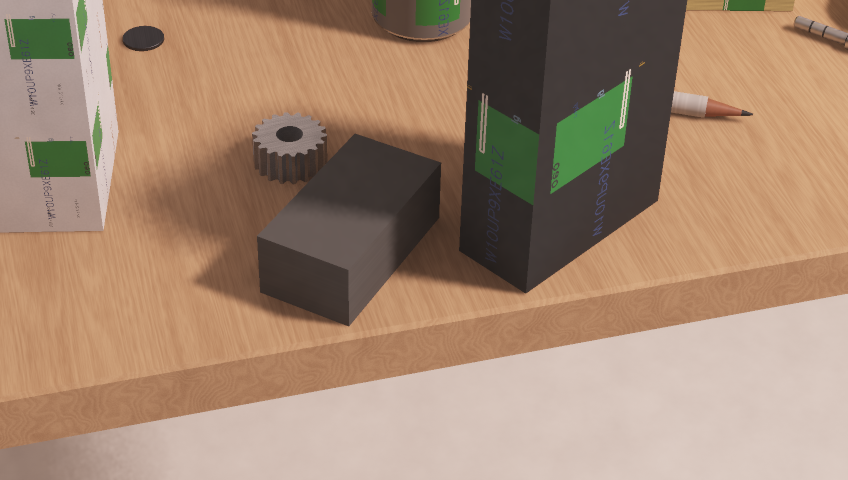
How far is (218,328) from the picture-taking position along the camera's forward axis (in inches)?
26.60

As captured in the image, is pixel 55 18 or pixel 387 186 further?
pixel 387 186

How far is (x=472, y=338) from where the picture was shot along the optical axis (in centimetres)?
69.4

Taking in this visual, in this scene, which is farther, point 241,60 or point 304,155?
point 241,60

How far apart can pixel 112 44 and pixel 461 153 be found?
0.641 feet

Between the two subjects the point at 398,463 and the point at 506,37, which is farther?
the point at 398,463

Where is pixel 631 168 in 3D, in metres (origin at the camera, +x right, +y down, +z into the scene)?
(0.090, -0.031, 0.711)

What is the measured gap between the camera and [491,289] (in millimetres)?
698

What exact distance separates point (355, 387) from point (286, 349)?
119.5 centimetres

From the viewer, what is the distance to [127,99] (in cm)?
79.7

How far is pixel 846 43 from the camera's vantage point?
2.753 feet

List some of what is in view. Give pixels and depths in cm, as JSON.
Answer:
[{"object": "coin", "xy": [143, 38], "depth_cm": 83.4}]

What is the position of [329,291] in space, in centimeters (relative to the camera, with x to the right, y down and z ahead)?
(-3.9, 2.1, 67.1)

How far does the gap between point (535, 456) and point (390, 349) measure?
1124 mm

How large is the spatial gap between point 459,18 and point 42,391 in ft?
1.005

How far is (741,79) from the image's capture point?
0.822 metres

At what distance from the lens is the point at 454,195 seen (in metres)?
0.746

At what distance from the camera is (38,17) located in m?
0.648
